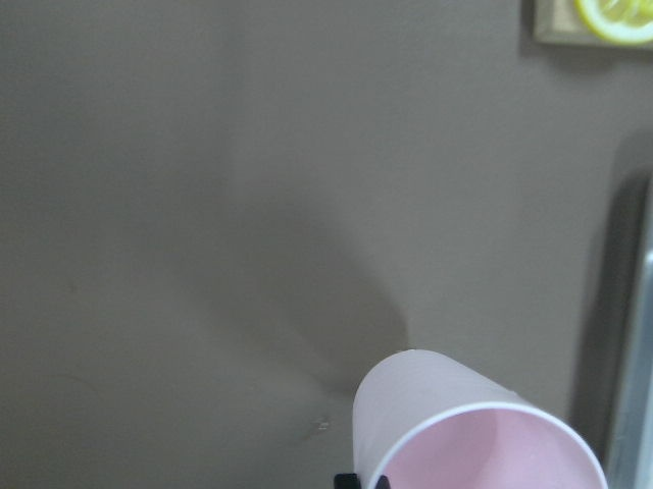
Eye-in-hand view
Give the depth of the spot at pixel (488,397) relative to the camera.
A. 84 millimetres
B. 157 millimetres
B

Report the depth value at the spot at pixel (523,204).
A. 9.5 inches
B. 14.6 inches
A

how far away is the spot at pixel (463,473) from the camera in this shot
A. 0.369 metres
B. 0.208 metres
B

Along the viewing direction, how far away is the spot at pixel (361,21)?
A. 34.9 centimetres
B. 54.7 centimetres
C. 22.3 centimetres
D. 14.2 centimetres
C

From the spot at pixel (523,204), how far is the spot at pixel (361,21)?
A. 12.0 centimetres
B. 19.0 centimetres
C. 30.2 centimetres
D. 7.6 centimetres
A

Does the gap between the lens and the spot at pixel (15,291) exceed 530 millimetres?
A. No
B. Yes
A

